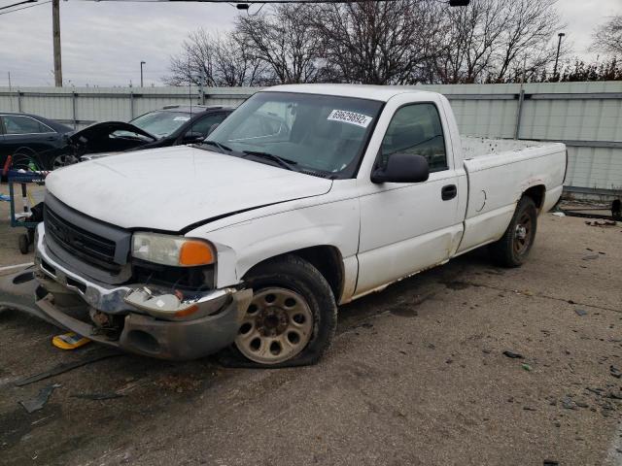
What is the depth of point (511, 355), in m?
3.912
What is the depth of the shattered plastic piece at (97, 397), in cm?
312.1
